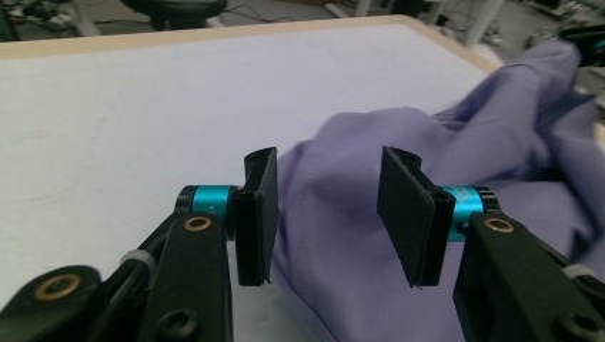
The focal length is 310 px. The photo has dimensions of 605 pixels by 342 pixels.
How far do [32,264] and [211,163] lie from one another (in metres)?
0.10

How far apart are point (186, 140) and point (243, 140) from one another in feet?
0.12

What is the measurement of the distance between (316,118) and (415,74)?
0.17 m

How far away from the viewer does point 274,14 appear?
2.03 meters

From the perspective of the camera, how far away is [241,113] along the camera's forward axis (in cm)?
24.0

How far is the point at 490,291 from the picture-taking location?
61 mm

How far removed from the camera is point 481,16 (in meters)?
1.88

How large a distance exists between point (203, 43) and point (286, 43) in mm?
89

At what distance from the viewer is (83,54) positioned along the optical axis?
25.1 cm

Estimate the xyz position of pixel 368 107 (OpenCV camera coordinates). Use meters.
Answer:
(0.060, -0.058, 0.284)

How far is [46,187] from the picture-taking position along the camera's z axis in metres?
0.16

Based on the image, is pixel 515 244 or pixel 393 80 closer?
pixel 515 244

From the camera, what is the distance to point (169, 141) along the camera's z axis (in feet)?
0.67

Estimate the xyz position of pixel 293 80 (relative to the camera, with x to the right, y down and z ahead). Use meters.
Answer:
(-0.009, -0.085, 0.289)

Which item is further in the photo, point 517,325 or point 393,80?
point 393,80

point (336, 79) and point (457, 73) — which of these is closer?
point (336, 79)

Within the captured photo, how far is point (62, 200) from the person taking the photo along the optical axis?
0.16 m

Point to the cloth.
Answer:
(443, 143)
